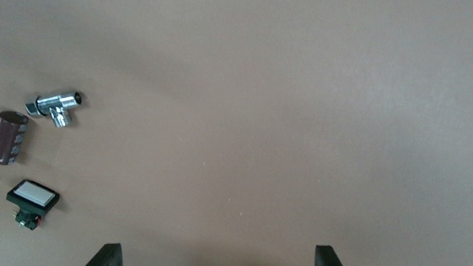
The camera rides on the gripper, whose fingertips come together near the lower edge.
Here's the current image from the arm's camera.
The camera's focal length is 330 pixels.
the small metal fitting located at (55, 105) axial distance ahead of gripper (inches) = 8.6
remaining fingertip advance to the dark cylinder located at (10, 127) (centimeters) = 21.9
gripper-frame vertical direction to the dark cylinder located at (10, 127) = up
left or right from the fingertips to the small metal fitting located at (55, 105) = left
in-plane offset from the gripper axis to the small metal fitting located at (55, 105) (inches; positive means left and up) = +7.9, +3.2
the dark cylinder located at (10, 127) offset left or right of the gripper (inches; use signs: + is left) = +10.1
